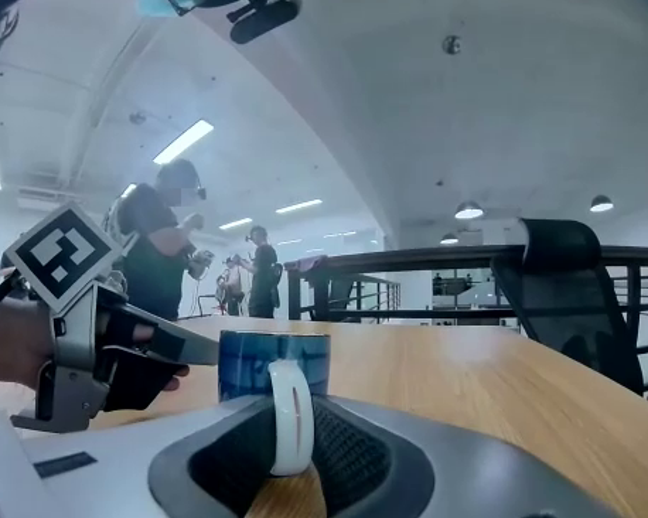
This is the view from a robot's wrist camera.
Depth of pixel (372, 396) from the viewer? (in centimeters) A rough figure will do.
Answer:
About 22 centimeters.
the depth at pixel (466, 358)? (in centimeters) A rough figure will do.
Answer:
Estimated at 32 centimeters.
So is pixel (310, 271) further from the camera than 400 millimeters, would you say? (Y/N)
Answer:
Y.
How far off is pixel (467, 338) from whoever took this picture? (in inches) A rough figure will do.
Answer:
Roughly 18 inches from the viewpoint.
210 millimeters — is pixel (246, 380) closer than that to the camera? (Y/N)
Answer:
Y.
